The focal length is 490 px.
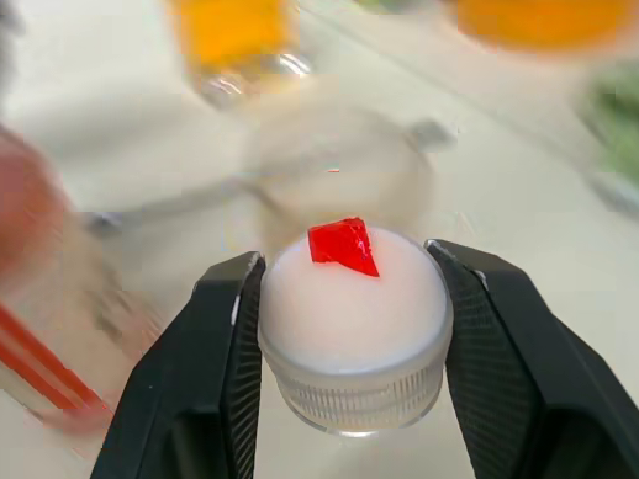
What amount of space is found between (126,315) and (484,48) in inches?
14.65

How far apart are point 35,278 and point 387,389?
0.127 meters

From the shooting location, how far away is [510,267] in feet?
0.262

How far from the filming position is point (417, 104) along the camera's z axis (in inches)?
14.36

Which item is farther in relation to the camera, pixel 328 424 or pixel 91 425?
pixel 91 425

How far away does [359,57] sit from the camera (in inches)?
16.32

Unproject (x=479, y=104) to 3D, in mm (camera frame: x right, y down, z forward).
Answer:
(119, -102, 363)

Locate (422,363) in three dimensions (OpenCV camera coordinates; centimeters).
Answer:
(1.6, 1.9, 7.7)

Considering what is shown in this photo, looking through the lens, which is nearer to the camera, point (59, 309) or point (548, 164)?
point (59, 309)

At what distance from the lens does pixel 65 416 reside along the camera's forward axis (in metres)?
0.198

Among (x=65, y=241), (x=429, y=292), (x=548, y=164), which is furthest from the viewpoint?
(x=548, y=164)

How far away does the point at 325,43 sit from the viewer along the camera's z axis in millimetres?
429

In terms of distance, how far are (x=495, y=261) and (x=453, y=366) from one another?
0.067 feet

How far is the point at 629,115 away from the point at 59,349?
13.10 inches

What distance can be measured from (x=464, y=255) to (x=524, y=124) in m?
0.295

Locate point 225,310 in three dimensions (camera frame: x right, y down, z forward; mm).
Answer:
(-15, 11, 74)

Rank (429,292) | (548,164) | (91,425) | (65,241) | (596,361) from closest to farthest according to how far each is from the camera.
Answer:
(596,361), (429,292), (65,241), (91,425), (548,164)

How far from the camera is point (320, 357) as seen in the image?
7.7cm

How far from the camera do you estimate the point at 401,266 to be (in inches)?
3.41

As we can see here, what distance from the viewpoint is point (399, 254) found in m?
0.089

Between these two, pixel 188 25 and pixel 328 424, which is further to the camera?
pixel 188 25

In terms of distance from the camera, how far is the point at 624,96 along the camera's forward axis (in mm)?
300

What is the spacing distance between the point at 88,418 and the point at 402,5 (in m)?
0.452
